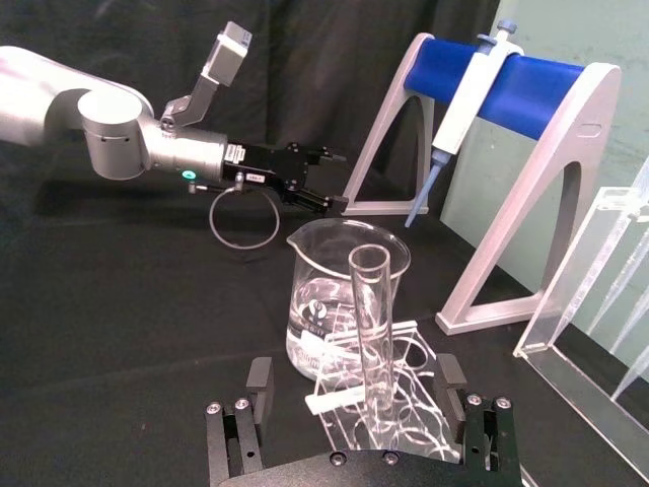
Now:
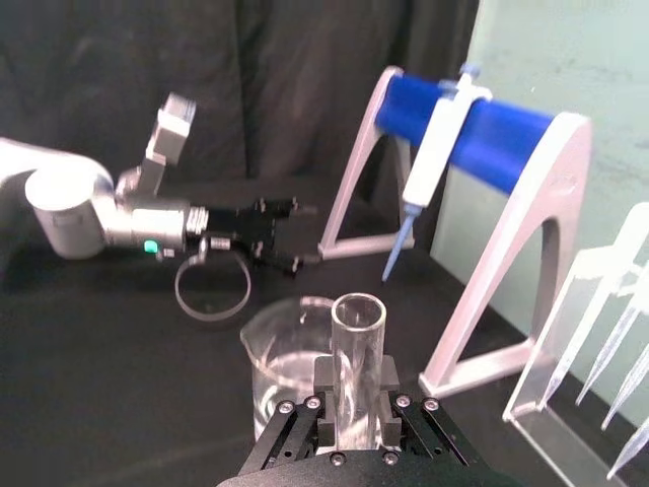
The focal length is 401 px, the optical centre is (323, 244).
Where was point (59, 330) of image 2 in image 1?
[94, 251]
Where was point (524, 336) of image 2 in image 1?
[532, 292]
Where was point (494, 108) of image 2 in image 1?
[527, 61]
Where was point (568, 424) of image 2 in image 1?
[573, 363]
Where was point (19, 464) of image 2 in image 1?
[68, 351]
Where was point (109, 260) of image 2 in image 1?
[140, 198]
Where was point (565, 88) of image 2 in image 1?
hidden
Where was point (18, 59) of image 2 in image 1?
[57, 1]
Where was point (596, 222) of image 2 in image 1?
hidden
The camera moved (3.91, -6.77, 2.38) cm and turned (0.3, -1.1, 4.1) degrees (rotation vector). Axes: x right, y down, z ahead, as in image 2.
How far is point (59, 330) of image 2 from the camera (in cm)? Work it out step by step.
Match in image 1: (94, 251)
Lens distortion: small
Corrected for the turn = (94, 251) rotated by (-0.3, 1.1, -4.1) degrees = (105, 269)
Disparity in y = 269 - 330 = -61 px
Pixels from centre = 269 - 244 = 25 px
Depth = (focal length * move down - pixels from centre * move ahead) / disparity = (401 * (-6.77) - 25 * 2.38) / (-61) = (-2714.77 - 59.5) / (-61) = -2774.27 / (-61) = 45.5 cm
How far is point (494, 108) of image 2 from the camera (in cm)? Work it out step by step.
Match in image 1: (527, 61)
Lens distortion: small
Corrected for the turn = (527, 61) rotated by (-0.3, 1.1, -4.1) degrees = (523, 47)
Disparity in y = 47 - 108 = -61 px
Pixels from centre = 47 - 244 = -197 px
Depth = (focal length * move down - pixels from centre * move ahead) / disparity = (401 * (-6.77) - (-197) * 2.38) / (-61) = (-2714.77 - (-468.86)) / (-61) = -2245.91 / (-61) = 36.8 cm
